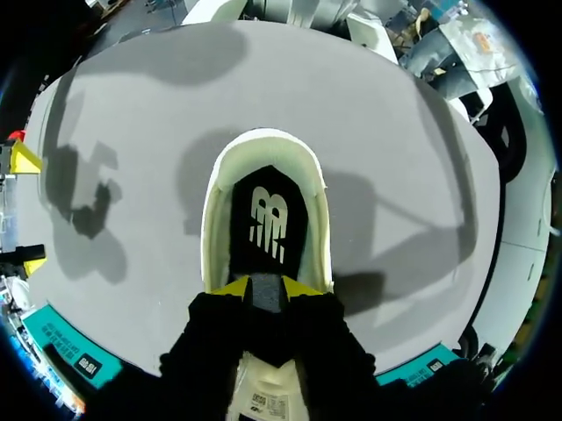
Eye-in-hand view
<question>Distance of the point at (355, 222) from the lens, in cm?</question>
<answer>20.0</answer>
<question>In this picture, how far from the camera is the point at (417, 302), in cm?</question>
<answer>22.4</answer>
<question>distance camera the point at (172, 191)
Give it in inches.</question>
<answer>7.0</answer>
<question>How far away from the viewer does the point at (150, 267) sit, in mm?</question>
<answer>179</answer>
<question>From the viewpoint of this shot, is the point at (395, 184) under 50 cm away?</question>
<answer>Yes.</answer>
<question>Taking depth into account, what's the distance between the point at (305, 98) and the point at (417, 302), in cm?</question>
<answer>36.9</answer>
